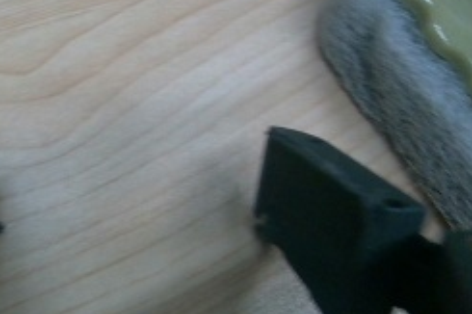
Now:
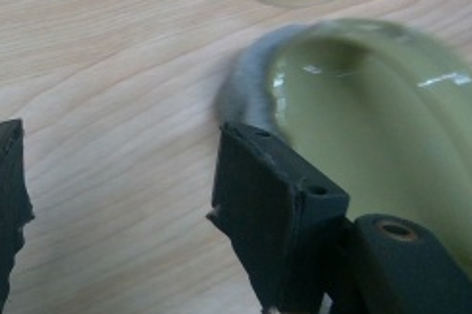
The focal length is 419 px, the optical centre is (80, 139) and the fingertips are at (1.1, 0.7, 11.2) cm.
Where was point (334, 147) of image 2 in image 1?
out of view
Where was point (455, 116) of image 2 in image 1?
out of view
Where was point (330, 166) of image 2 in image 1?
out of view
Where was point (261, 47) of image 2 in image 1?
out of view
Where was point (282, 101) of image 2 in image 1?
[439, 9]
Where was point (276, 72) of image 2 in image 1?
out of view
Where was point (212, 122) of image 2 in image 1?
[316, 61]
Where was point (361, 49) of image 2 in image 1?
out of view
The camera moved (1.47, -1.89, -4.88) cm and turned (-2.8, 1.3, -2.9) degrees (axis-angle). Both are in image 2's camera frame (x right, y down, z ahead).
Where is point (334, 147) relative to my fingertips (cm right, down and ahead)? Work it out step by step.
In image 1: out of view, so can't triangulate
Estimated depth ≈ 14.1 cm
Right of the camera = (x − centre x) × depth / focal length = (334 − 80) × 14.1 / 419 = 8.5 cm
Down from the camera = (y − centre y) × depth / focal length = (147 − 139) × 14.1 / 419 = 0.3 cm
Offset = (right, down, depth) − fingertips = (8.5, 0.3, 14.1) − (1.1, 0.7, 11.2) = (7.4, -0.4, 2.9) cm
If I closed now, would that point be between the fingertips? no
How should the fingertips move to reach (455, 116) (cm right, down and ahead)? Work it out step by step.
In image 1: out of view, so can't triangulate
Estimated depth ≈ 12.0 cm
Right of the camera ≈ 10.9 cm
Down from the camera ≈ -0.7 cm
Offset = (right, down, depth) − fingertips = (10.9, -0.7, 12.0) − (1.1, 0.7, 11.2) = (9.8, -1.4, 0.8) cm
If I closed now, would that point be between the fingertips? no
